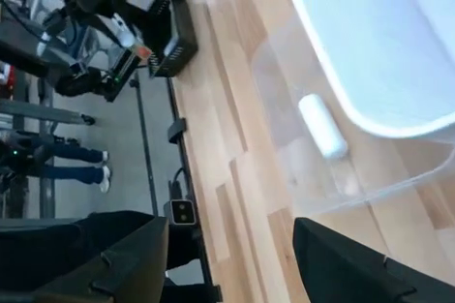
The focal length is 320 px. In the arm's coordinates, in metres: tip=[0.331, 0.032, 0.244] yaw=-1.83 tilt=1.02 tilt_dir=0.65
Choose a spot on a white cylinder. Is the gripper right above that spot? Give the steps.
White cylinder: pixel (331, 143)
Spot straight below the gripper: (453, 233)
Error right in the picture ≈ -0.086 m
Error up in the picture ≈ 0.093 m
Picture right, in the arm's axes = (cos(yaw), sin(yaw)) = (cos(-1.83), sin(-1.83)) = (-0.256, -0.967)
Picture up, in the arm's axes = (-sin(yaw), cos(yaw)) = (0.967, -0.256)
Move = error right × picture right + error up × picture up = -0.086 × (-0.256, -0.967) + 0.093 × (0.967, -0.256) = (0.112, 0.059) m
Target = tip + move = (0.331, 0.032) + (0.112, 0.059) = (0.443, 0.091) m
Length of the move = √(0.112² + 0.059²) = 0.127 m
Lined up (within 0.02 m)? 0.127 ≥ 0.02, so no
